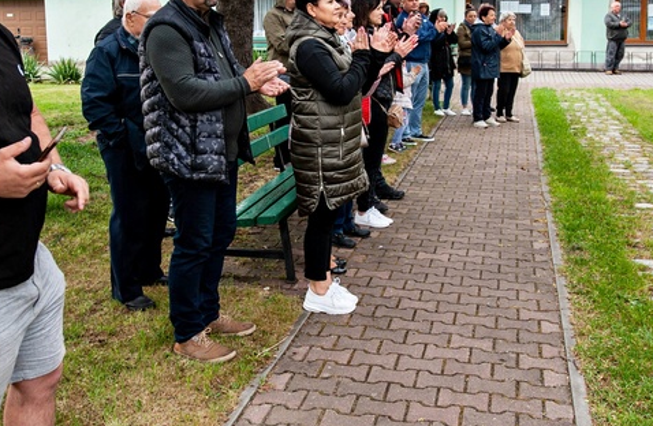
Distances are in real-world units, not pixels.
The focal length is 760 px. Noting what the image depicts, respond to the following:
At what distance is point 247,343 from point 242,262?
4.81 ft

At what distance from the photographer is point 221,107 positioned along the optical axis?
377cm

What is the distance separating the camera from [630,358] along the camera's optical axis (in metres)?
4.09

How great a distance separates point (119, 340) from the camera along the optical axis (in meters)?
4.37

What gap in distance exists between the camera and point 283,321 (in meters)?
4.66

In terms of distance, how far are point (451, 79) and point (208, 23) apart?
970 cm

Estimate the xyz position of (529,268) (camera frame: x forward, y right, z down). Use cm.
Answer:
(564, 149, 40)

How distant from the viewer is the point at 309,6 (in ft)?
14.3

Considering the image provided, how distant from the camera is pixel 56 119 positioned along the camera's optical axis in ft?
40.7

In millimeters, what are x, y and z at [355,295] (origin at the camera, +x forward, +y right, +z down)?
(5057, 193, 540)

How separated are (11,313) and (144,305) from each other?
2.47 m

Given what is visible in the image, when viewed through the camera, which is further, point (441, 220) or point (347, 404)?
point (441, 220)

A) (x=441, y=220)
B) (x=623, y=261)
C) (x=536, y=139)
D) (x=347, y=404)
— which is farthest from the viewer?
(x=536, y=139)

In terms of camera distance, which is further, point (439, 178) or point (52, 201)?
point (439, 178)

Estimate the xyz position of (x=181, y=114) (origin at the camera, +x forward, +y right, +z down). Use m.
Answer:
(3.79, -0.73, -0.50)

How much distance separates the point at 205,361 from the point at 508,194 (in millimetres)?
4630

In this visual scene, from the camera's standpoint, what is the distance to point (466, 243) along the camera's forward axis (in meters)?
6.23

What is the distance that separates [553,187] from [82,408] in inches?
226

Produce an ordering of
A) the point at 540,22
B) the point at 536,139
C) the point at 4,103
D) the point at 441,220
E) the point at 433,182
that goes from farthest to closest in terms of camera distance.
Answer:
the point at 540,22 → the point at 536,139 → the point at 433,182 → the point at 441,220 → the point at 4,103

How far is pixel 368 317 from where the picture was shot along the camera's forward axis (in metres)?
4.74

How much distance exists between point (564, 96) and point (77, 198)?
48.8 ft

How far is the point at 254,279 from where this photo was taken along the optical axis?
213 inches

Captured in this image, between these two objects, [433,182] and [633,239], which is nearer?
[633,239]
